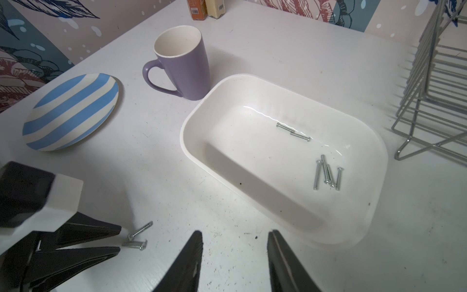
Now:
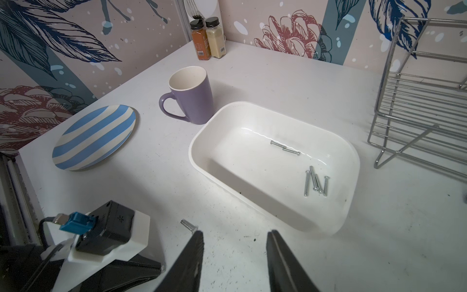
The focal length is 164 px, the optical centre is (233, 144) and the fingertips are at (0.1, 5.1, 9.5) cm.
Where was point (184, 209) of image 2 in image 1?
[176, 200]
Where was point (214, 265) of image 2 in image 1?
[211, 264]
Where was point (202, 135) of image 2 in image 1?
[196, 115]
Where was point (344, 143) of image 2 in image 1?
[369, 132]
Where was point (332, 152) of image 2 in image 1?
[352, 142]
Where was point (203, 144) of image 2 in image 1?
[198, 125]
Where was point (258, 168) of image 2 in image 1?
[262, 155]
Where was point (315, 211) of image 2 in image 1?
[326, 208]
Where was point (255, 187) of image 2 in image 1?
[257, 177]
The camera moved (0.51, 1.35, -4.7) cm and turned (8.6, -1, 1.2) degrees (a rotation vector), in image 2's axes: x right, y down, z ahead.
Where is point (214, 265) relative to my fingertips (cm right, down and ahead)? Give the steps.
Match in image 1: (211, 264)
Lens distortion: small
With the camera's turn undone = (211, 264) rotated by (-8.6, 1, -1.2) degrees = (214, 307)
Disparity in y = 307 - 265 = 42 px
Pixels from centre = 307 - 144 = 163 px
Depth = (focal length * move down - pixels from centre * move ahead) / disparity = (164 * 1.35 - 163 * (-4.7)) / 42 = (221.4 - (-766.1)) / 42 = 987.5 / 42 = 23.5 cm
Right of the camera ≈ -2.8 cm
Down from the camera ≈ 16.1 cm
Offset = (right, down, depth) - fingertips = (-2.8, 16.1, 23.5) - (0.1, 5.1, 9.5) = (-2.9, 11.0, 14.0) cm
Between the fingers? no
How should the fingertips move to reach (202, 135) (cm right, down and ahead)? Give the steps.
Match in image 1: (196, 115)
Lens distortion: small
With the camera's turn undone = (196, 115) rotated by (-8.6, 1, -1.2) degrees = (199, 141)
Disparity in y = 141 - 135 = 6 px, too small to triangulate
Depth ≈ 30.2 cm
Right of the camera = (x - centre x) * depth / focal length = (202 - 233) * 30.2 / 164 = -5.7 cm
Down from the camera = (y - centre y) * depth / focal length = (135 - 144) * 30.2 / 164 = -1.7 cm
Offset = (right, down, depth) - fingertips = (-5.7, -1.7, 30.2) - (0.1, 5.1, 9.5) = (-5.8, -6.8, 20.7) cm
Between the fingers? no
